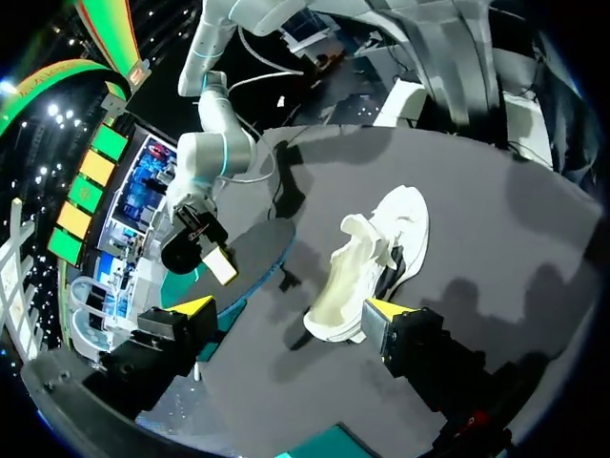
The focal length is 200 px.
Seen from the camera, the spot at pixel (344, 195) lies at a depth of 466 mm.
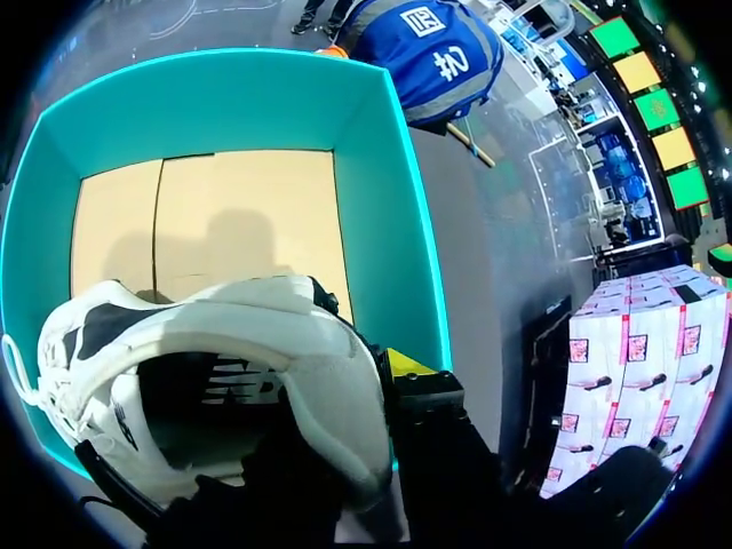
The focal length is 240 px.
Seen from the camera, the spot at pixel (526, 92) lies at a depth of 3120 mm.
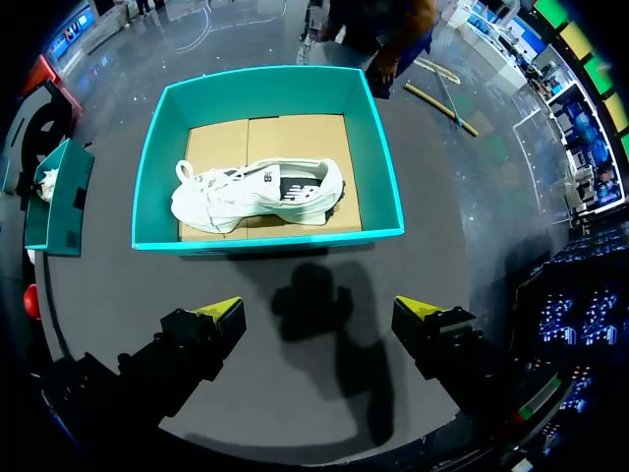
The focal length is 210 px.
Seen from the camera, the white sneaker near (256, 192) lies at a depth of 261 mm.
